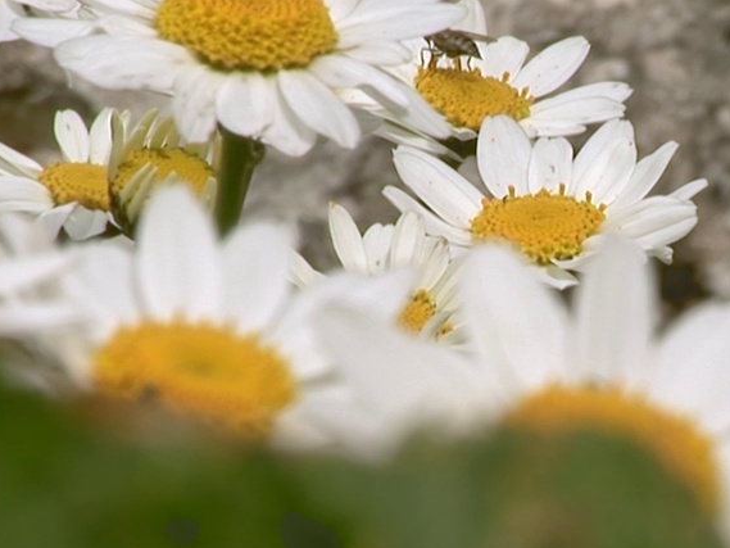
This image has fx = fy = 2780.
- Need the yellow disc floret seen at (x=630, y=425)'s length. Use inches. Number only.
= 0.5
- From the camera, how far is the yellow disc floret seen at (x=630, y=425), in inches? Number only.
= 7.0
